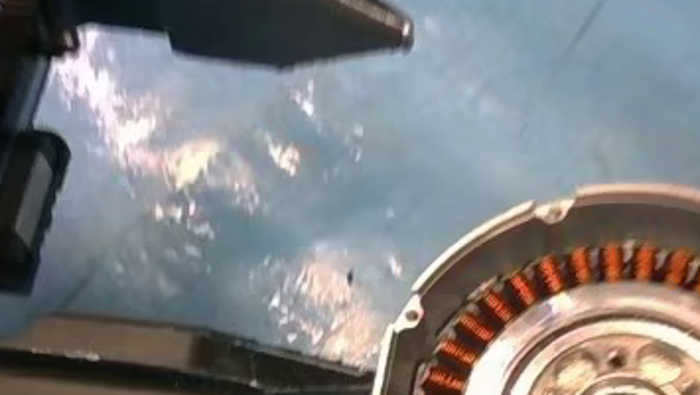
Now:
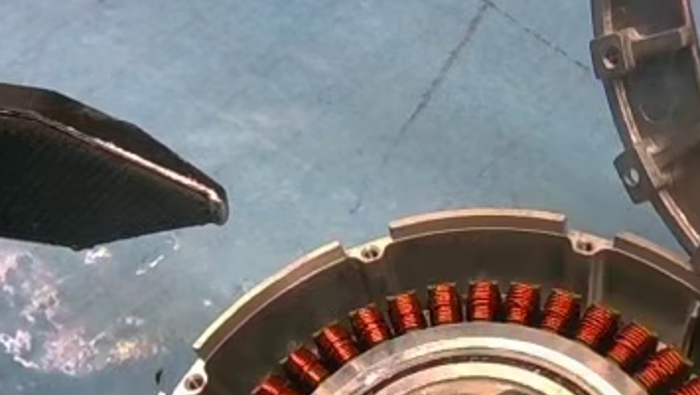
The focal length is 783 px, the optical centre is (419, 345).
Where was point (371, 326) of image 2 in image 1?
[551, 277]
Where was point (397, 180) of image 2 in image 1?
[557, 105]
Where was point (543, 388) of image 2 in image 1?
[689, 348]
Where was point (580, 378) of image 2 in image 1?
out of view
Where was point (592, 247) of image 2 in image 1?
out of view
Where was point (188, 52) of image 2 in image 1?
out of view
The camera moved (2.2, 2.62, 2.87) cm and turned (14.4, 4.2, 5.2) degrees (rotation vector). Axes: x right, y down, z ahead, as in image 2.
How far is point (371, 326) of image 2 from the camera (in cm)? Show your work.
In image 1: (551, 277)
Lens distortion: small
Without the rotation = (551, 277) rotated by (-14.4, -4.2, -5.2) degrees = (495, 466)
Shift in y = 466 - 326 = 140 px
Pixels from centre = 466 - 345 = 121 px
Depth = (focal length * move down - pixels from centre * move ahead) / shift = (783 * 2.62 - 121 * 2.87) / 140 = (2051.46 - 347.27) / 140 = 1704.19 / 140 = 12.2 cm
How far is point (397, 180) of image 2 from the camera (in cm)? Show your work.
In image 1: (557, 105)
Lens distortion: small
Without the rotation = (557, 105) rotated by (-14.4, -4.2, -5.2) degrees = (481, 302)
Shift in y = 302 - 180 = 122 px
Pixels from centre = 302 - 345 = -43 px
Depth = (focal length * move down - pixels from centre * move ahead) / shift = (783 * 2.62 - (-43) * 2.87) / 122 = (2051.46 - (-123.41)) / 122 = 2174.87 / 122 = 17.8 cm
